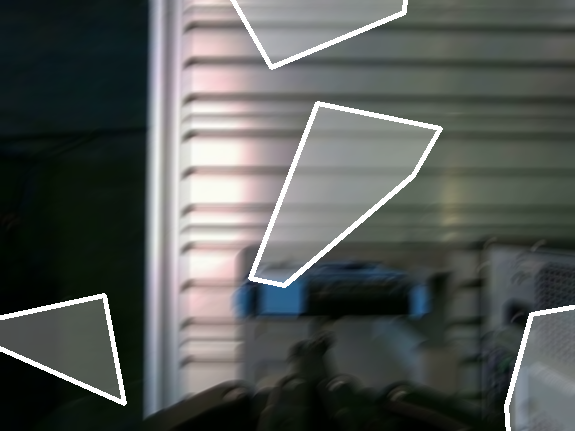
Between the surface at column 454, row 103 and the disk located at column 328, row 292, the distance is 28.1 centimeters.
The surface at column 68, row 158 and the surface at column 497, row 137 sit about 127.4 centimeters from each other.
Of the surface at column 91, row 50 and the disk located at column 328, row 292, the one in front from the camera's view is the disk located at column 328, row 292.
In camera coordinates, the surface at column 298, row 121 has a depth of 38.0 centimeters.
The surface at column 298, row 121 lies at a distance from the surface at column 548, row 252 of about 26.2 centimeters.
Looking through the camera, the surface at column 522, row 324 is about 32.8 centimeters away.
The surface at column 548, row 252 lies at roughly 29.8 centimeters from the camera.
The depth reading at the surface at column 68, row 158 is 119.7 centimeters.
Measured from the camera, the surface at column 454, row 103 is 38.1 centimeters away.
